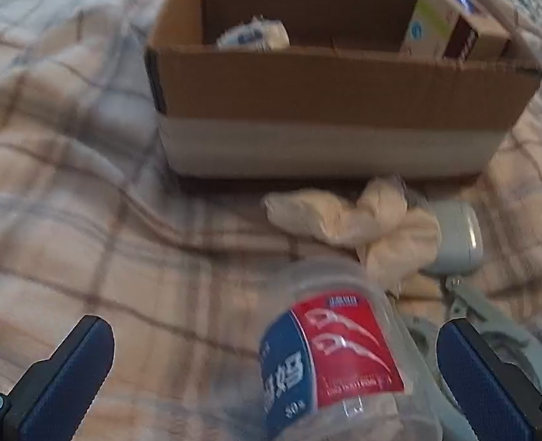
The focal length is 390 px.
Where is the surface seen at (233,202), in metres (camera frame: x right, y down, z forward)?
(-0.022, -0.010, 0.232)

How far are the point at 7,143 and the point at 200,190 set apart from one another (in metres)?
0.13

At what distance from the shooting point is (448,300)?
0.695 feet

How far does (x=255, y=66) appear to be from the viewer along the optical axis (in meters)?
0.17

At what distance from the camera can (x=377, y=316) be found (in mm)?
144

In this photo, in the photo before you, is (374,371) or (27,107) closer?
(374,371)

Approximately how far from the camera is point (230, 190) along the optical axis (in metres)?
0.24

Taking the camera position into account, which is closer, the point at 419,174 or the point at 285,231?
the point at 285,231

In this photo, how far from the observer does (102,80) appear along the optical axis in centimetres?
24.3

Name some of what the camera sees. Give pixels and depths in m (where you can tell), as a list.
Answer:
- rag [352,218]: 0.196 m
- clear plastic jar [342,384]
- small case [457,233]: 0.223 m
- cardboard box [340,97]: 0.182 m

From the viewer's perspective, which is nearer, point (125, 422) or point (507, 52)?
point (125, 422)

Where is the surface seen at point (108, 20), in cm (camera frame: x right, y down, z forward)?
(-13.4, -16.3, 27.4)

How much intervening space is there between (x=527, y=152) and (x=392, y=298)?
0.17 metres

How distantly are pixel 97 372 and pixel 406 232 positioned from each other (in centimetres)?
16.2

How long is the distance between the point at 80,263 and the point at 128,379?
0.06m

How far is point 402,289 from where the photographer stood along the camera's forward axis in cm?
20.9

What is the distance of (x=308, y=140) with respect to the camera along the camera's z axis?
0.20 metres

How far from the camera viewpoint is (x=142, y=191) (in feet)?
0.72
